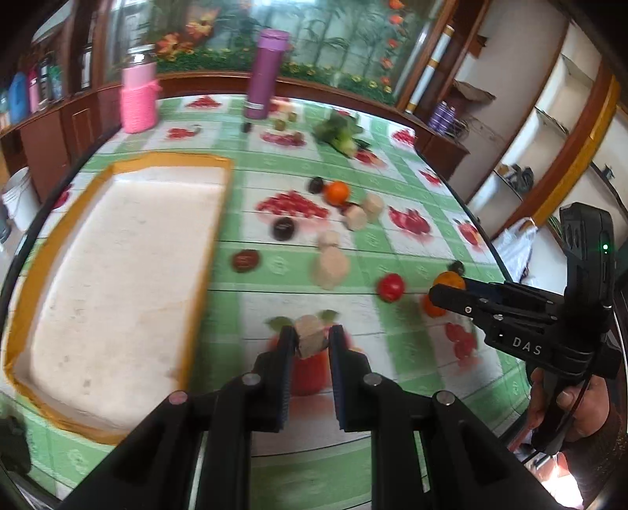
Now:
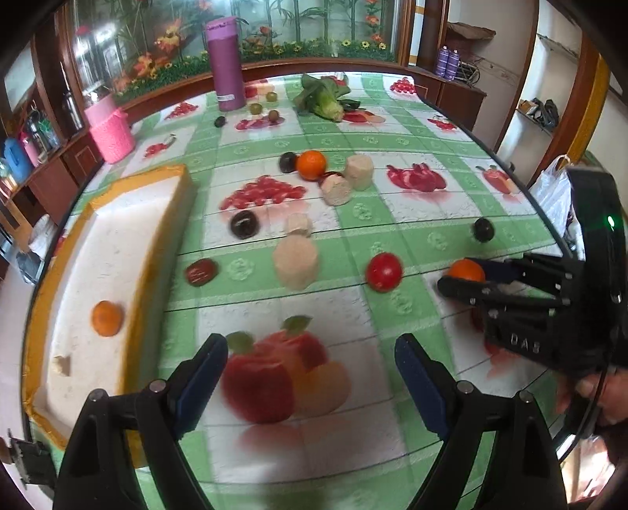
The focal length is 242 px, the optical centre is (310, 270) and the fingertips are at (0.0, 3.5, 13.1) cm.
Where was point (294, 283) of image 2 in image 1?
[329, 284]
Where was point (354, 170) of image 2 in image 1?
[372, 206]
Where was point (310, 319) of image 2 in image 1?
[338, 314]
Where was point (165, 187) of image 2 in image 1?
[205, 174]
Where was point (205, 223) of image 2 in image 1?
[243, 218]
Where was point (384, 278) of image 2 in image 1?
[393, 291]
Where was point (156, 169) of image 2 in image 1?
[199, 154]
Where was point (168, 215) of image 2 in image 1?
[222, 201]
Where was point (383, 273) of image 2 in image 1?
[392, 287]
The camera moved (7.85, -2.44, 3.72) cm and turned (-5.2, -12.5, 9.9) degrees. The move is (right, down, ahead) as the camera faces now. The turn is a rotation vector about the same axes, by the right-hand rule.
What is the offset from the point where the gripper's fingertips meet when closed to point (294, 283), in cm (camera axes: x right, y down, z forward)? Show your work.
In image 1: (329, 284)
Lens distortion: small
With the camera's turn undone = (329, 284) rotated by (5.2, 12.5, -9.9) degrees = (384, 254)
Parallax in x = 384 - 294 = 90 px
Pixels from centre = 384 - 310 = 74 px
Depth = (focal length * move right - pixels from centre * move ahead) / parallax = (242 * 7.85 - 74 * 3.72) / 90 = (1899.7 - 275.28) / 90 = 1624.42 / 90 = 18.0 cm
Right of the camera = (x - centre x) * depth / focal length = (294 - 310) * 18.0 / 242 = -1.2 cm
Down from the camera = (y - centre y) * depth / focal length = (283 - 270) * 18.0 / 242 = 1.0 cm
From the fingertips = (right, down, depth) - fingertips = (-1.2, 1.0, 18.0) - (0.0, 3.5, 13.1) = (-1.2, -2.5, 4.9) cm
Is that point where the fingertips would close? no
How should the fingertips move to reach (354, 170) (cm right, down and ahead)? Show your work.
In image 1: (372, 206)
Lens distortion: small
With the camera's turn undone = (372, 206) rotated by (5.2, 12.5, -9.9) degrees = (420, 160)
Parallax in x = 420 - 354 = 66 px
Pixels from centre = 420 - 310 = 110 px
Depth = (focal length * move right - pixels from centre * move ahead) / parallax = (242 * 7.85 - 110 * 3.72) / 66 = (1899.7 - 409.2) / 66 = 1490.5 / 66 = 22.6 cm
Right of the camera: about 4.5 cm
Down from the camera: about -10.1 cm
From the fingertips = (right, down, depth) - fingertips = (4.5, -10.1, 22.6) - (0.0, 3.5, 13.1) = (4.5, -13.6, 9.5) cm
Is that point where the fingertips would close? no
